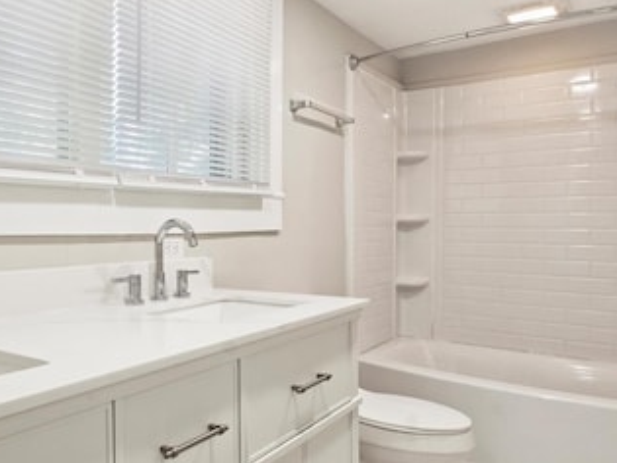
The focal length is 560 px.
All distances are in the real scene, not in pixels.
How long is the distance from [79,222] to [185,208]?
47 centimetres

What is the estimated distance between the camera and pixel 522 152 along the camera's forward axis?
3576 millimetres

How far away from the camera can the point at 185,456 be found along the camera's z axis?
999 mm

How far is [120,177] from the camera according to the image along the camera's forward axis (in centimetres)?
158

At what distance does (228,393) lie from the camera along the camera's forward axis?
3.71 feet

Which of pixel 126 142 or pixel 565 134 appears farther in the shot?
pixel 565 134

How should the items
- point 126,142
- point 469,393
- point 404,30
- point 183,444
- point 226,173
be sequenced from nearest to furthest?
1. point 183,444
2. point 126,142
3. point 226,173
4. point 469,393
5. point 404,30

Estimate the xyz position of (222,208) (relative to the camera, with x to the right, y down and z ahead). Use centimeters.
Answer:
(-33, -8, 207)

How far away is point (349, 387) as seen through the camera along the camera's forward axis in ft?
5.59

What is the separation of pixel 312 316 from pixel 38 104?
2.90 ft

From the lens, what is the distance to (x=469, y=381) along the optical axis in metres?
2.81

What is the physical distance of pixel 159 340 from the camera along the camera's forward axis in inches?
41.4

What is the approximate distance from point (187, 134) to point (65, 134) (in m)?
0.51

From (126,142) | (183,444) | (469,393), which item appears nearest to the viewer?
(183,444)

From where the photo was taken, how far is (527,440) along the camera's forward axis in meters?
2.68

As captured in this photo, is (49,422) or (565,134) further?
(565,134)

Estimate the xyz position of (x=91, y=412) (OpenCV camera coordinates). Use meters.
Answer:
(-0.33, 0.27, 0.80)

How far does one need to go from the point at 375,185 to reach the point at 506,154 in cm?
81

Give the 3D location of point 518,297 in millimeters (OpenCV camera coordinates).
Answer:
(1201, 388, 3595)

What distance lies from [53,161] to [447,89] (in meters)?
2.93

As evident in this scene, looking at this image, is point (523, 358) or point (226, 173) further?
point (523, 358)

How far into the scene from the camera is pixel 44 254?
138 cm

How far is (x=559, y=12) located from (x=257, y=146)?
183 cm
